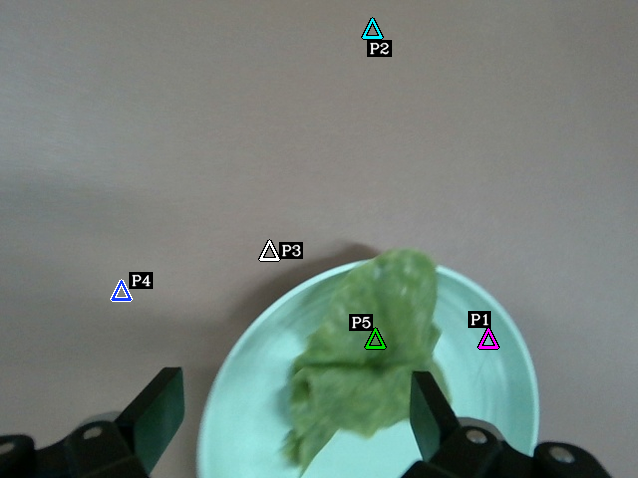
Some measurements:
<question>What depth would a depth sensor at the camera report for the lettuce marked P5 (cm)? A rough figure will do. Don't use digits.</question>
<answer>nineteen centimetres</answer>
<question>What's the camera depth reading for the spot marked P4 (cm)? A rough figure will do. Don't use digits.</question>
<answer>twenty centimetres</answer>
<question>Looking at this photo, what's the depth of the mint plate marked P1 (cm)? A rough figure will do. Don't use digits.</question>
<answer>twenty-two centimetres</answer>
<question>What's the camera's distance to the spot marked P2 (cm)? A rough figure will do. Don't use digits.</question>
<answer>twenty-three centimetres</answer>
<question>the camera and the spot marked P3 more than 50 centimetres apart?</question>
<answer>no</answer>
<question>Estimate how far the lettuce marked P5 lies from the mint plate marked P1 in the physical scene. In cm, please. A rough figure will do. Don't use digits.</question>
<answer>seven centimetres</answer>
